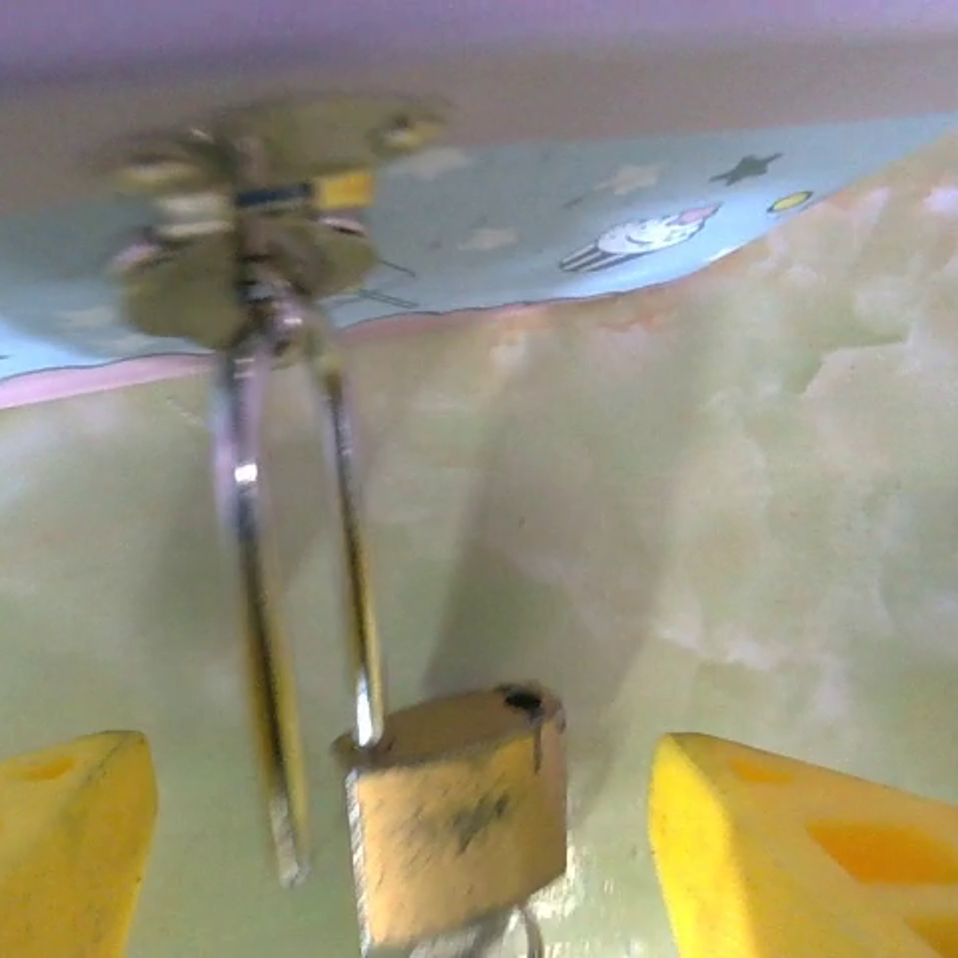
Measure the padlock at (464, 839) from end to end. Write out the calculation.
True size ≈ 2.7 cm
Edge pixels: (444, 700), (476, 921)
Size in the image = √((476 − 444)² + (921 − 700)²) = 223 px
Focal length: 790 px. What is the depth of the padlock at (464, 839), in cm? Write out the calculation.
Depth = focal length × true size ÷ size in the image = 790 × 2.7 ÷ 223 = 9.6 cm
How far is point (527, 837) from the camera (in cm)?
9.9
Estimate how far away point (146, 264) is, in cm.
6.1
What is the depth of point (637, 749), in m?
0.120
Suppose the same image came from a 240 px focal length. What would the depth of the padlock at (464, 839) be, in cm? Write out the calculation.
Depth = focal length × true size ÷ size in the image = 240 × 2.7 ÷ 223 = 2.9 cm
